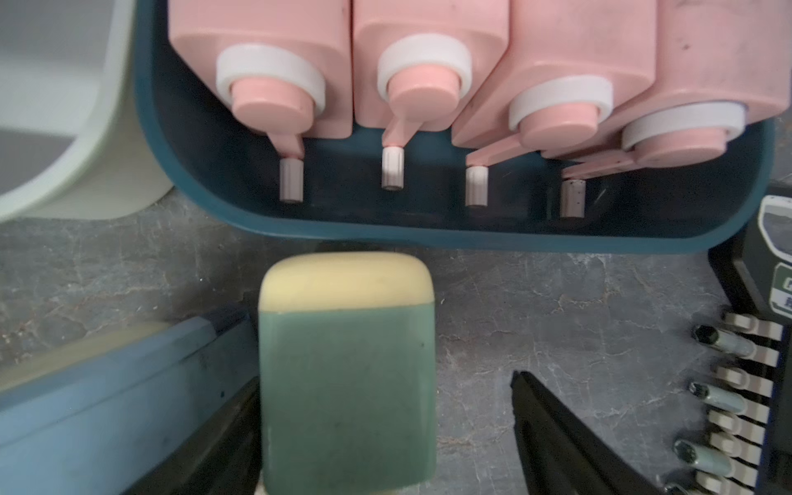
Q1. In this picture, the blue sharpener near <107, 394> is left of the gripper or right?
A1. left

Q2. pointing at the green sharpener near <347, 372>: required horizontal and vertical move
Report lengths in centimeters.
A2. left: 1.3, then up: 2.1

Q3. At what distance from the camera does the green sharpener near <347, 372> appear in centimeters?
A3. 7.8

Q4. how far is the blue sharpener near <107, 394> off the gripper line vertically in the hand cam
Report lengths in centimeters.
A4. up: 2.4

